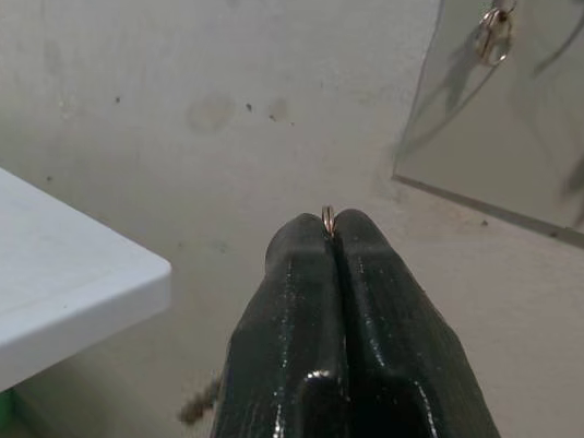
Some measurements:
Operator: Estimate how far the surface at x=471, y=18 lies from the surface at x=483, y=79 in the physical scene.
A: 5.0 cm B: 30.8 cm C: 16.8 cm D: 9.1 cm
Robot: A
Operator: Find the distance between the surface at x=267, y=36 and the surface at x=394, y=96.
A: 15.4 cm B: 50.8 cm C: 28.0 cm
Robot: A
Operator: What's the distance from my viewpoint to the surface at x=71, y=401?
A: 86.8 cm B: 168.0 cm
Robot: A
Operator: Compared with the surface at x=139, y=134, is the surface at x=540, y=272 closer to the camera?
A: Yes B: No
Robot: A
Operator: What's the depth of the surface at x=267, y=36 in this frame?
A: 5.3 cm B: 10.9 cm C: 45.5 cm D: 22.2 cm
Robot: C
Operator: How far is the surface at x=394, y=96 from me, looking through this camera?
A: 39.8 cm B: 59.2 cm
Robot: A
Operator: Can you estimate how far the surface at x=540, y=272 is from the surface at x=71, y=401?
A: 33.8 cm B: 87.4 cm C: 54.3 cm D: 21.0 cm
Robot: B
